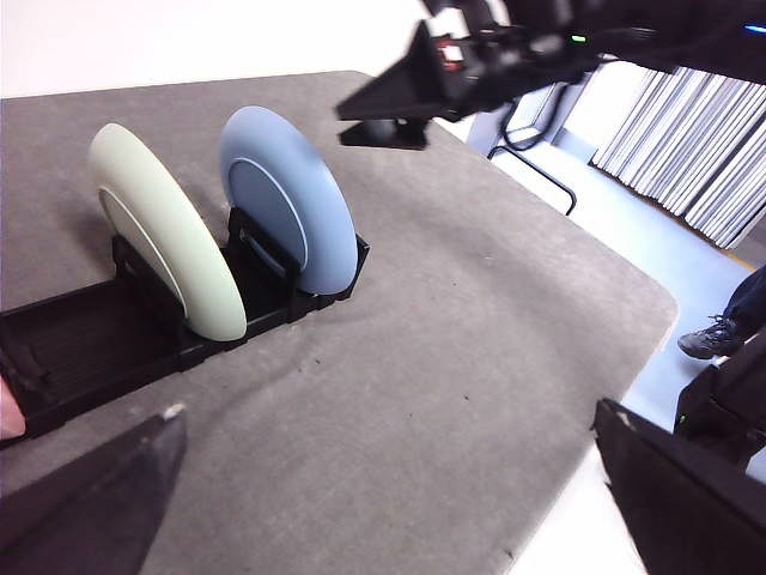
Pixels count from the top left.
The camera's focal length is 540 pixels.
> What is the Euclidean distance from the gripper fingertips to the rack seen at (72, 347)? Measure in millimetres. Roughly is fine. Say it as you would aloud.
Four hundred forty-one millimetres
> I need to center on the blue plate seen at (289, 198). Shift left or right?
Left
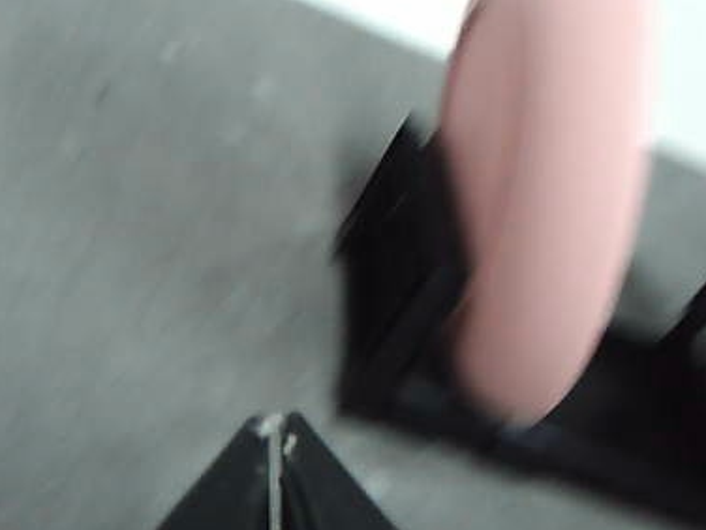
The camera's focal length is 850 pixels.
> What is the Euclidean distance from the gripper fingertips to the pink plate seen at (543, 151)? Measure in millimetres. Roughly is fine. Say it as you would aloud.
One hundred seventy-three millimetres
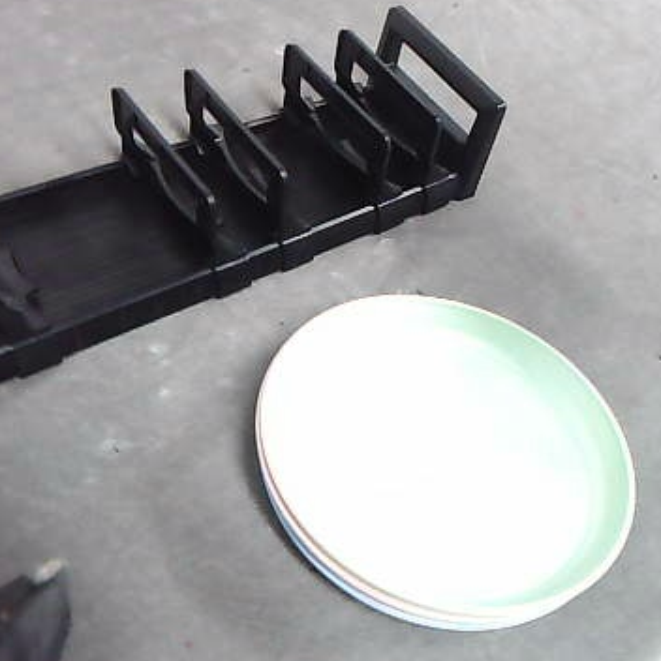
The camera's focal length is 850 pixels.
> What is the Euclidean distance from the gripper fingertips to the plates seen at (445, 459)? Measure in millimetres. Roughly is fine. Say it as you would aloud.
Three hundred fifty-eight millimetres
